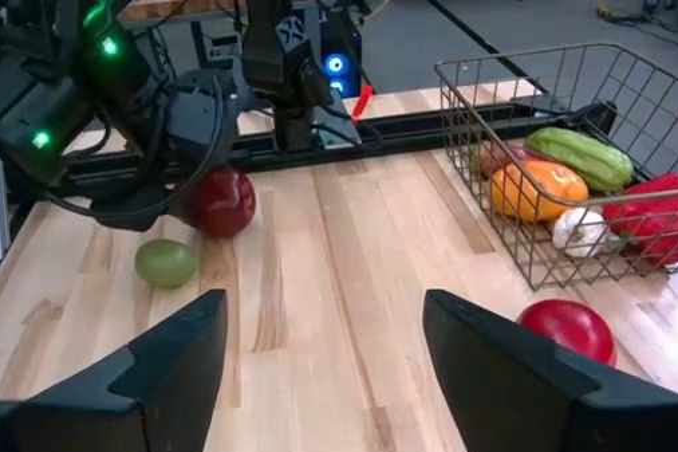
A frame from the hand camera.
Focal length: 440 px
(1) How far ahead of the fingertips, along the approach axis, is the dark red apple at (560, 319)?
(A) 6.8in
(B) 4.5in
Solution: A
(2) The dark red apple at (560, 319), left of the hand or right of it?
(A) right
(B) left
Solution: A
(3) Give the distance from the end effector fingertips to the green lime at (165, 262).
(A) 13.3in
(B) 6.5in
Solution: A
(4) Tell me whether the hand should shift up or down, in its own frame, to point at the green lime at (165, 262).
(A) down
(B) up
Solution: A
